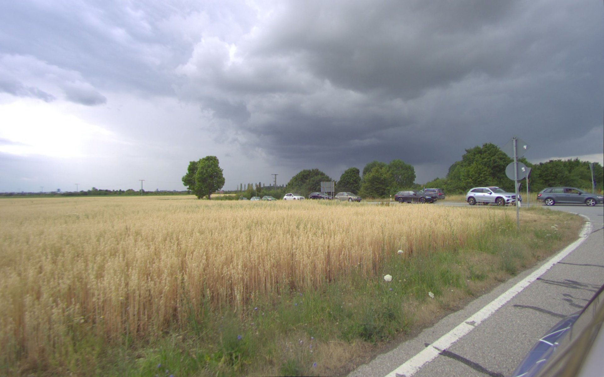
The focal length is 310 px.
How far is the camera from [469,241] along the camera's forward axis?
24.2 feet

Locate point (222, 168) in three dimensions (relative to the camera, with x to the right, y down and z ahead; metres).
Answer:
(-13.92, -2.97, 57.32)

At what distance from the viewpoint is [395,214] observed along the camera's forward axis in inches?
365

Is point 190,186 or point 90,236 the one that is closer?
point 90,236

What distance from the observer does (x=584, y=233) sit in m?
9.38

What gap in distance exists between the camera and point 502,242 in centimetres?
697

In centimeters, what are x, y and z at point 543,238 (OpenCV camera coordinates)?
(614, 130, 783)

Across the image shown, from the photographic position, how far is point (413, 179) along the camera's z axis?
62.7 metres

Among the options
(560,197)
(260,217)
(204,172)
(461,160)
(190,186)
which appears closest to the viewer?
(260,217)

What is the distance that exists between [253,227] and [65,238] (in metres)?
2.86

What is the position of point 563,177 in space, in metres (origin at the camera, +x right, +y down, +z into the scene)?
(47.75, -1.29, 56.10)

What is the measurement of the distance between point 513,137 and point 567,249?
14.0ft

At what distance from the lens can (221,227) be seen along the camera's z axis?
5.88m

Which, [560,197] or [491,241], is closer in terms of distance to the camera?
[491,241]

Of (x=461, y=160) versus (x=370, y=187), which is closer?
(x=370, y=187)

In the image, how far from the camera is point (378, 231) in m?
6.35

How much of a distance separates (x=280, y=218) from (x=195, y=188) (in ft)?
176

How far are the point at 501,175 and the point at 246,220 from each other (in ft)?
200

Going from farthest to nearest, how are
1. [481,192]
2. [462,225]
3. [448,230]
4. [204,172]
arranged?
[204,172], [481,192], [462,225], [448,230]

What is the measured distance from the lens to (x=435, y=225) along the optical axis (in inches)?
303

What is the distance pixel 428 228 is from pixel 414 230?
0.64 m

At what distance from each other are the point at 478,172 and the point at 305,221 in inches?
2270

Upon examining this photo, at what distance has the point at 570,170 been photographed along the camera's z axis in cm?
5440
